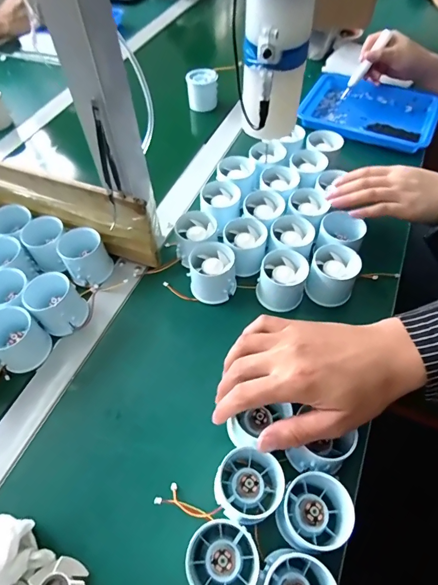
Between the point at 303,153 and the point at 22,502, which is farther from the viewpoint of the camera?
the point at 303,153

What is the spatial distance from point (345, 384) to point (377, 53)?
61.6 cm

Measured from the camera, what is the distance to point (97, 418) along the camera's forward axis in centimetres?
37.0

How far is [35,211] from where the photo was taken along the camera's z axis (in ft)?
1.605

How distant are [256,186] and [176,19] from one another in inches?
38.37

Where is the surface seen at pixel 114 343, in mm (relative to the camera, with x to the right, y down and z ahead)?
(-116, 57, 413)

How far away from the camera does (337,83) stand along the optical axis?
2.390ft

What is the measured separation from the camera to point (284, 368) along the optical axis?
0.299 m

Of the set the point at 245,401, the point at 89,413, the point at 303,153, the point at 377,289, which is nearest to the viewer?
the point at 245,401

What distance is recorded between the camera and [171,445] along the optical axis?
36.6 cm

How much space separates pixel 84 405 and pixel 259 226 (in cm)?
28.1

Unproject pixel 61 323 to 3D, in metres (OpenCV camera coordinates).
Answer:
(-0.175, 0.035, 0.414)

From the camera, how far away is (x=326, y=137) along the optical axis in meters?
0.565

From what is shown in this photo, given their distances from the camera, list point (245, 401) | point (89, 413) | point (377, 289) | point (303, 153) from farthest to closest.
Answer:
point (303, 153) → point (377, 289) → point (89, 413) → point (245, 401)

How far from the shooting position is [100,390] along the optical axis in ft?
1.264

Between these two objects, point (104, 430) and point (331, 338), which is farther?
point (104, 430)

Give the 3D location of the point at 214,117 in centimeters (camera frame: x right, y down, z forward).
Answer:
(-0.9, -34.8, 74.8)

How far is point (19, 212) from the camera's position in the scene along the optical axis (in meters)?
0.491

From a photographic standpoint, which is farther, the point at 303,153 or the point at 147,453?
the point at 303,153

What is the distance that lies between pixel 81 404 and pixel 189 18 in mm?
1255

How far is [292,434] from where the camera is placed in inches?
11.41

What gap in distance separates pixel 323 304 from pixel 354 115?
0.424 metres

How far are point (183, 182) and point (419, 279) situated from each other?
0.437 m
